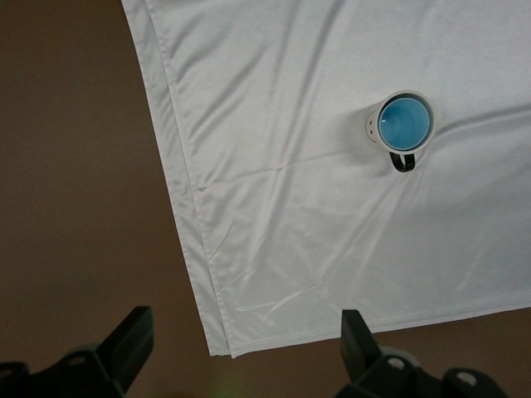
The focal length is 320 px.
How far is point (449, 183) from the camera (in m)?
0.584
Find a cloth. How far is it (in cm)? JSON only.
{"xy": [301, 224], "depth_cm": 59.8}
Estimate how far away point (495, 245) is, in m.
0.604
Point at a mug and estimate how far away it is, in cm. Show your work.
Location: (399, 123)
Opposite edges: (380, 102), (423, 146)
Span in pixels = √((423 − 380)² + (146 − 102)²) = 62 px
Real span ≈ 9.4 cm
Distance from the camera = focal length × real span / span in pixels = 320 × 9.4 / 62 = 48.5 cm
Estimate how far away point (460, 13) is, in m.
0.537
